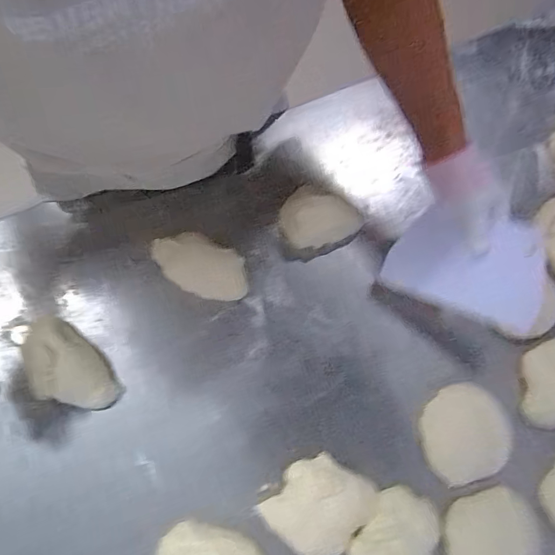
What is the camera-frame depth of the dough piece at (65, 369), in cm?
54.8
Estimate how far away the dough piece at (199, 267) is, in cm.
59.6
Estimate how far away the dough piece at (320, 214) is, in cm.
63.3
